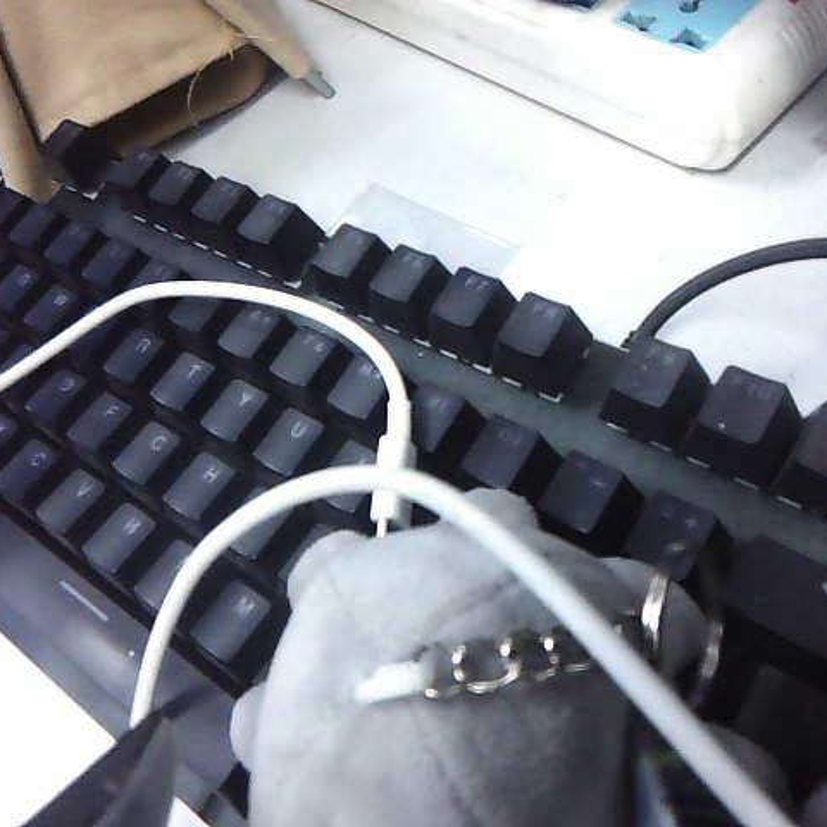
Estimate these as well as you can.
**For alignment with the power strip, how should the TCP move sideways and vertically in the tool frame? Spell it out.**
Right by seven centimetres; up by five centimetres.

